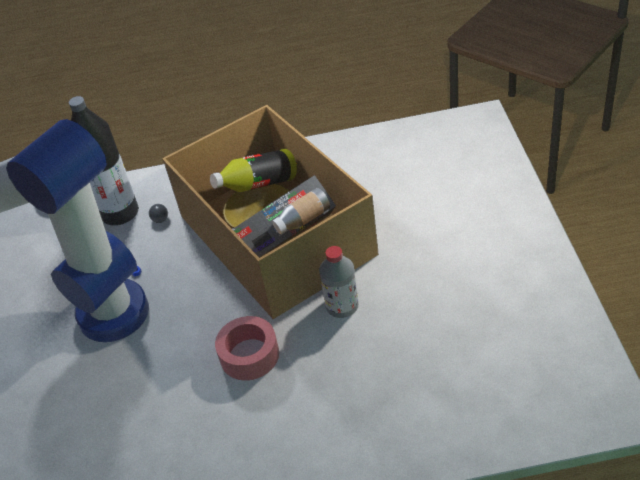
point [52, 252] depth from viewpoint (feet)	6
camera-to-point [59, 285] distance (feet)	5
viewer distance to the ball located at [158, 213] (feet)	6
